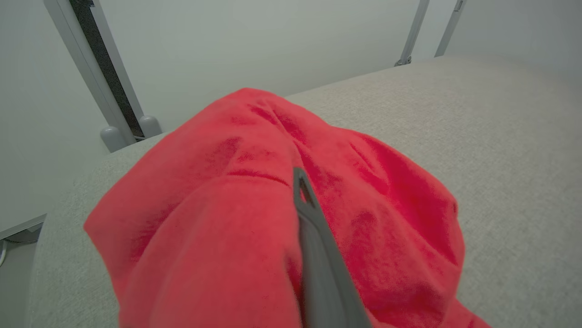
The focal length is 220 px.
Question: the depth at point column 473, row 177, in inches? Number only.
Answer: 8.5

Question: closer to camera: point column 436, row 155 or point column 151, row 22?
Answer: point column 436, row 155

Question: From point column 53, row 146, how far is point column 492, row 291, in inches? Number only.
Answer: 27.2

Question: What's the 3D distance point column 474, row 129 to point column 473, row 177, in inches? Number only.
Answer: 4.2

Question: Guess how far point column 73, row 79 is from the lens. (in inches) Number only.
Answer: 15.4

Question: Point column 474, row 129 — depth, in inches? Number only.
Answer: 11.1

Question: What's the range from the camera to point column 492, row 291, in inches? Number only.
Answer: 5.5

